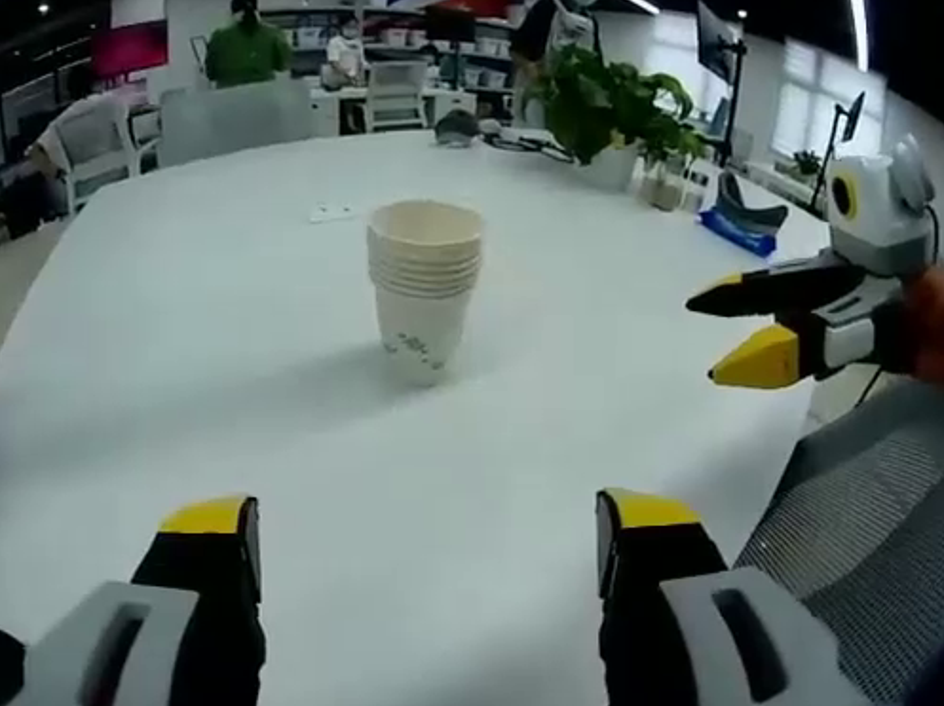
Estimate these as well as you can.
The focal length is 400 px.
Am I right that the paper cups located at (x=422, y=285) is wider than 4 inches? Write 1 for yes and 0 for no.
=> 0
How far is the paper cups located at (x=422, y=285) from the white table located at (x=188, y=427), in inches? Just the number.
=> 7.8
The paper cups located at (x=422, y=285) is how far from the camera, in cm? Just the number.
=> 23.8
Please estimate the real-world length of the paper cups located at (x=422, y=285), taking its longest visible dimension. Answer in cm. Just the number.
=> 13.2
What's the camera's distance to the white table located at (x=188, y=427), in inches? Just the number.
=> 9.8
